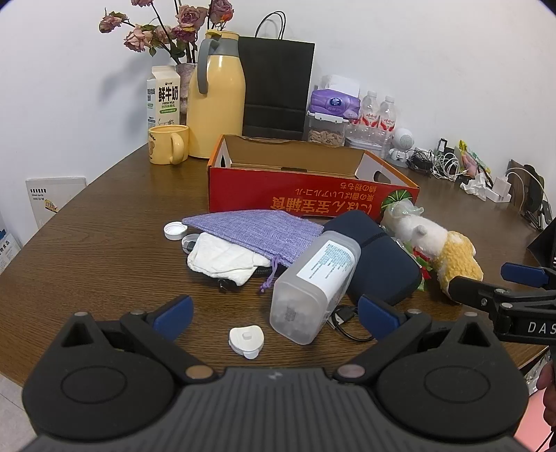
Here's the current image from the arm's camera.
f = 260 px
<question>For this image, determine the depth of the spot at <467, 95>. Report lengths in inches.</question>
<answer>27.6 inches</answer>
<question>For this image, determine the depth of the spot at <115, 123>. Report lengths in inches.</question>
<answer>28.6 inches</answer>
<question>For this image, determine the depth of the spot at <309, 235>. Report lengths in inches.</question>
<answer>11.2 inches</answer>
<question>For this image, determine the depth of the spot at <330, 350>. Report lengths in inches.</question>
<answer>7.7 inches</answer>
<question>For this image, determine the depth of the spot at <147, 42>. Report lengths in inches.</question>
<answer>17.5 inches</answer>
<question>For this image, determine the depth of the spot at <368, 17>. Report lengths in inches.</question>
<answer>22.9 inches</answer>
